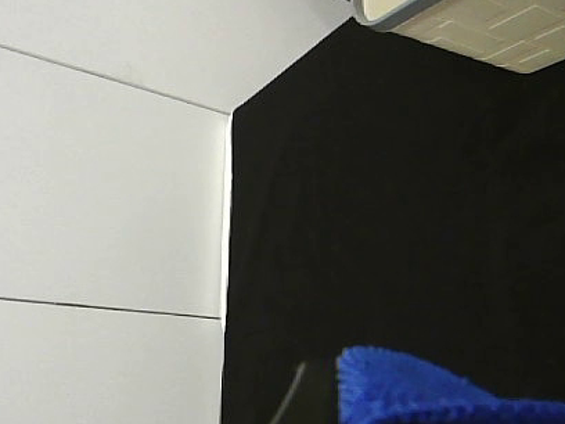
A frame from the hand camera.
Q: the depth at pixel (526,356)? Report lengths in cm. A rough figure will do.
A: 63 cm
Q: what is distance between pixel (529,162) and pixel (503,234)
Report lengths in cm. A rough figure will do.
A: 8 cm
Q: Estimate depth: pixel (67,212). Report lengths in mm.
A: 975 mm
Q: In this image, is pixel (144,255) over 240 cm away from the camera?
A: no
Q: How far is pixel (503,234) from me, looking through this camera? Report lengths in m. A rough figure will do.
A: 0.68 m
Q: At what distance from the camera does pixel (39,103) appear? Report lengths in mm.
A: 1036 mm
